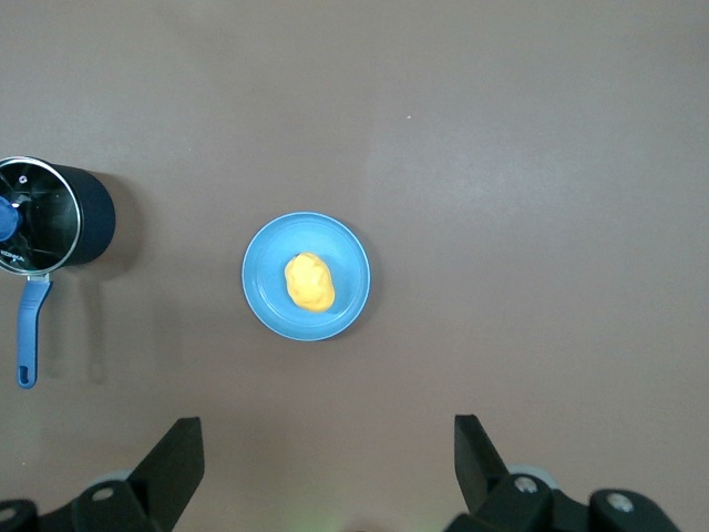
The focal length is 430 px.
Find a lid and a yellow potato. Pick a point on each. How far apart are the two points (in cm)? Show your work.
Lid: at (40, 215), depth ≈ 64.2 cm
Yellow potato: at (308, 279), depth ≈ 62.0 cm
Offset in the image plane ≈ 42.0 cm
Depth offset = 64.2 − 62.0 = 2.2 cm
Straight-line distance = √(offset in the image plane² + depth offset²) = √(42.0² + 2.2²) = 42.1 cm
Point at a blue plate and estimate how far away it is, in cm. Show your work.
Location: (294, 233)
Edge pixels: (305, 212), (305, 340)
Span in the image = 340 − 212 = 128 px
Physical span ≈ 19.9 cm
Distance from the camera = focal length × physical span ÷ span in the image = 430 × 19.9 ÷ 128 = 66.9 cm
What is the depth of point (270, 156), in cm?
66.1
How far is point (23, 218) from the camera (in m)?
0.64
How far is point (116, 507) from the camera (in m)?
0.10
